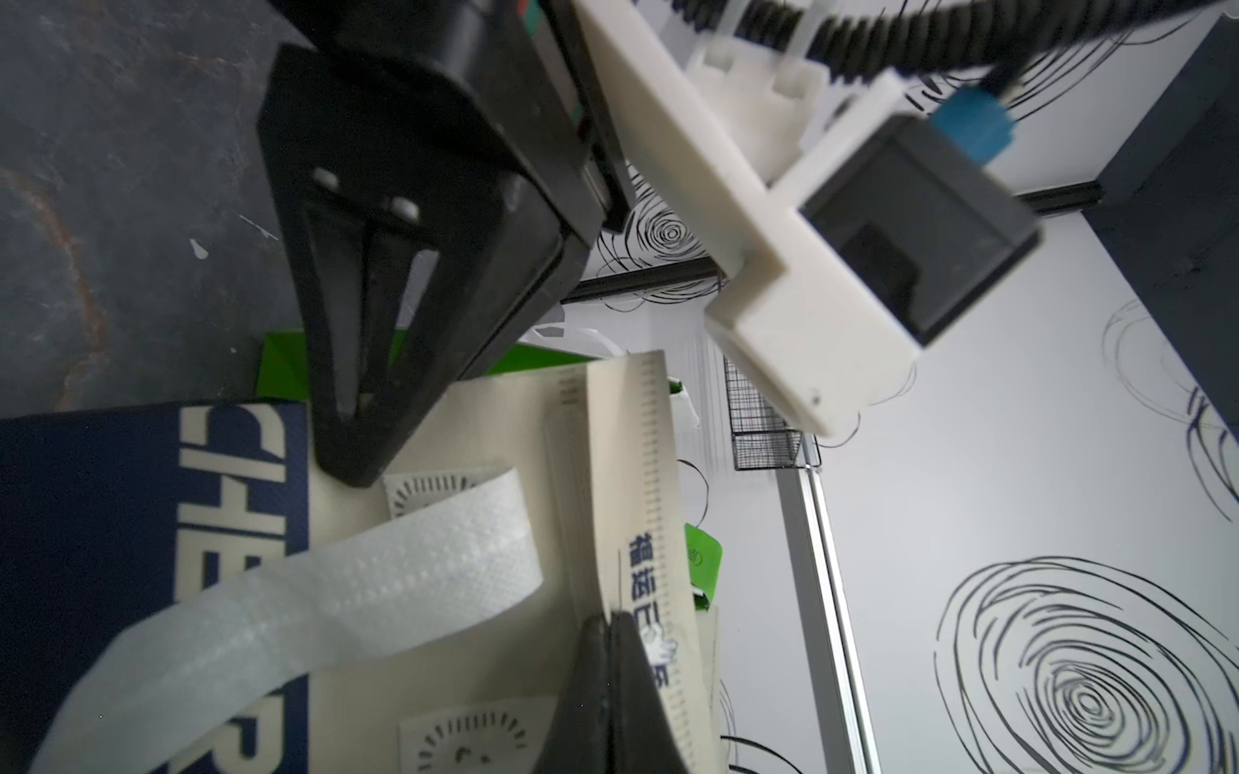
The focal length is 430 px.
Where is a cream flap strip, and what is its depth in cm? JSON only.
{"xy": [381, 592], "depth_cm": 8.6}
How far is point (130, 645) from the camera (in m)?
0.08
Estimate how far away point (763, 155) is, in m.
0.09
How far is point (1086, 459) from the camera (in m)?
0.60
